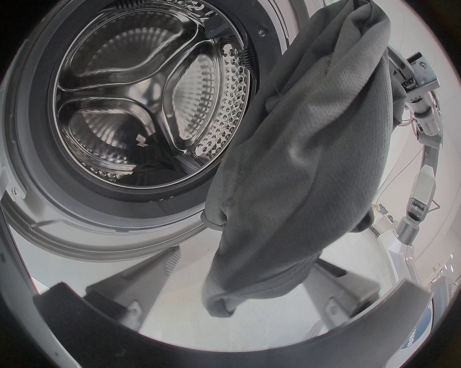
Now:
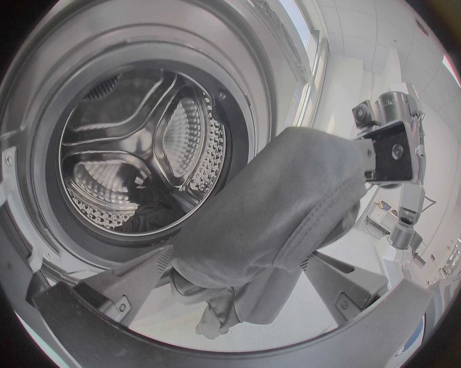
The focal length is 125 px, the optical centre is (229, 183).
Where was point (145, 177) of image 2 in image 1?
[149, 134]
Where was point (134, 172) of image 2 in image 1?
[137, 128]
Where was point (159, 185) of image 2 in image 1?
[163, 145]
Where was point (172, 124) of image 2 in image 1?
[184, 82]
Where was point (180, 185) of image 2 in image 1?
[184, 149]
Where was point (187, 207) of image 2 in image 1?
[190, 169]
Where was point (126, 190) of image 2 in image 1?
[126, 147]
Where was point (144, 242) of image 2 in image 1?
[140, 197]
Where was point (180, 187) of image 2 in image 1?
[185, 151]
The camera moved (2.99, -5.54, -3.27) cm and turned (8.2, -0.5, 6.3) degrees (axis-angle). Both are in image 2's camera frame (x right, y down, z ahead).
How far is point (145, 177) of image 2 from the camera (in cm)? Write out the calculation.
Match in image 1: (149, 134)
Lens distortion: too large to triangulate
Depth ≈ 38.8 cm
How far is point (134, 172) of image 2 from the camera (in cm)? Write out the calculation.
Match in image 1: (137, 128)
Lens distortion: too large to triangulate
Depth ≈ 36.7 cm
